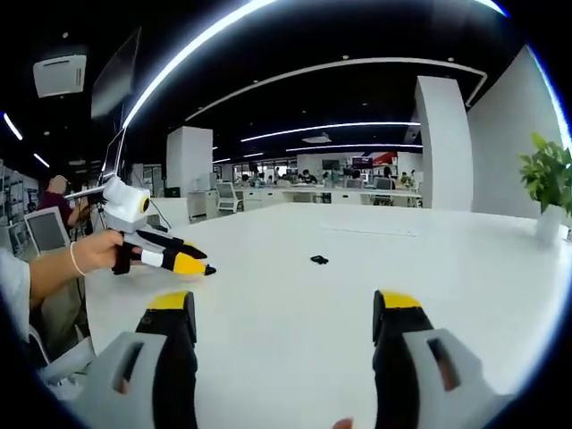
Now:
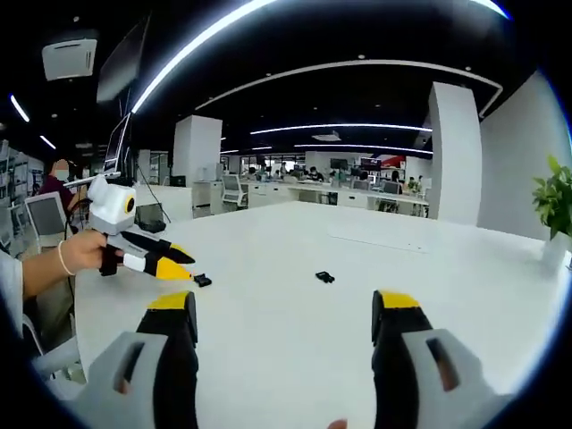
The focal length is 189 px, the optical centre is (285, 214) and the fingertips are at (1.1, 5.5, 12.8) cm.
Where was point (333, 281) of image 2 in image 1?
[327, 262]
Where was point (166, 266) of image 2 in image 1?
[183, 261]
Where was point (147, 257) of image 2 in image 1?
[165, 253]
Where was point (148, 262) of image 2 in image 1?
[166, 257]
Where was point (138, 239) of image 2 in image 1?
[152, 238]
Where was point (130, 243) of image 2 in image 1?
[146, 241]
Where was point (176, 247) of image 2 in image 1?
[189, 244]
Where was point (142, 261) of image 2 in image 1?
[160, 257]
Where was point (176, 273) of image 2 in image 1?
[192, 267]
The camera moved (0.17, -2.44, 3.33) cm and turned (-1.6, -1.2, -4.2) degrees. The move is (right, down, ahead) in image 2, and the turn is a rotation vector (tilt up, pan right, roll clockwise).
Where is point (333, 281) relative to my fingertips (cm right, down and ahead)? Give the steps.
In image 1: (327, 262)
Lens distortion: too large to triangulate
Estimated depth ≈ 28.0 cm
Right of the camera ≈ 7.6 cm
Down from the camera ≈ 10.7 cm
Offset = (right, down, depth) - fingertips = (7.6, 10.7, 28.0) - (1.1, 5.5, 12.8) = (6.5, 5.2, 15.2) cm
Would the fingertips close on that exact spot? no
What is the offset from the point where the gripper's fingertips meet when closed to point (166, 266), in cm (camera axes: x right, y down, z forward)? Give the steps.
In image 1: (183, 261)
Lens distortion: too large to triangulate
Estimated depth ≈ 21.2 cm
Right of the camera ≈ -16.1 cm
Down from the camera ≈ 7.1 cm
Offset = (right, down, depth) - fingertips = (-16.1, 7.1, 21.2) - (1.1, 5.5, 12.8) = (-17.2, 1.6, 8.4) cm
Would the fingertips close on that exact spot? no
